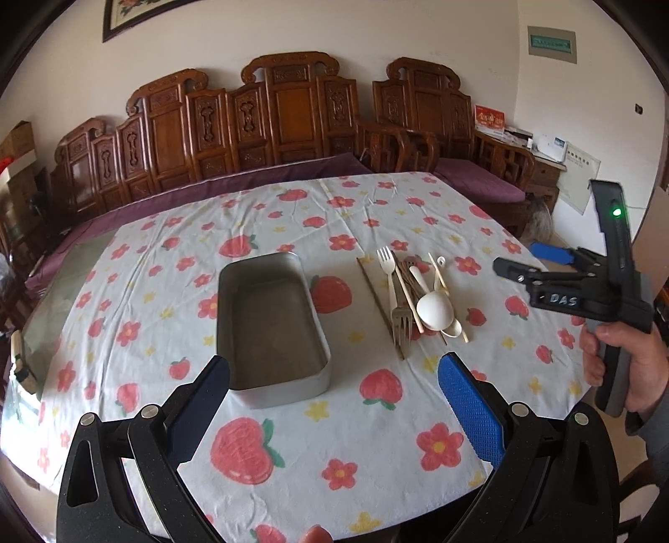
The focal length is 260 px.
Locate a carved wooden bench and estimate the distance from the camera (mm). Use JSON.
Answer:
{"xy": [272, 121], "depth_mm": 1116}

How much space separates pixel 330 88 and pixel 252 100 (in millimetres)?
414

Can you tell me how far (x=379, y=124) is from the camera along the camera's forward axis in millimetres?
1033

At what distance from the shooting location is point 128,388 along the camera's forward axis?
0.845 ft

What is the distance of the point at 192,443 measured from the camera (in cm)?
6.9

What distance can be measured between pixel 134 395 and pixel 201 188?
42.71 inches

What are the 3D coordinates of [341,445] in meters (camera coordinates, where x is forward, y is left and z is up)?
(0.230, -0.007, -0.167)

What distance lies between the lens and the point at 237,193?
69.2 centimetres

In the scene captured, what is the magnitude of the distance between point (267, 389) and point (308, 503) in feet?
0.42

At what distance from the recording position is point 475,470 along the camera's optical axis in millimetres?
192

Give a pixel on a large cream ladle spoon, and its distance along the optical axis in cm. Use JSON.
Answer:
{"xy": [435, 309], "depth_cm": 32.0}

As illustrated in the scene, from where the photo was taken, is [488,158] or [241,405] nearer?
[241,405]

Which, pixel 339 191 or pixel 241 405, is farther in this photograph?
pixel 339 191

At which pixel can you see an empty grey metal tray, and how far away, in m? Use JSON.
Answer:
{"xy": [270, 322], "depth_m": 0.350}

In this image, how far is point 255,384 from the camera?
282 millimetres

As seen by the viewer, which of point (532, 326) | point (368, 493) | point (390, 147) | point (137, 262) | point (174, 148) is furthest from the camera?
point (174, 148)

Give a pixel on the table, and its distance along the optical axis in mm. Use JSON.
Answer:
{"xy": [376, 460], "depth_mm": 216}

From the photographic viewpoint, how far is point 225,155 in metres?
1.14

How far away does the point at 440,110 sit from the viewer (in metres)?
1.23

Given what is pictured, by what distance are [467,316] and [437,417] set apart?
16.8 cm

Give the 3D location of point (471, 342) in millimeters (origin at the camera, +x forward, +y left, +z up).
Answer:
(317, -191, -81)
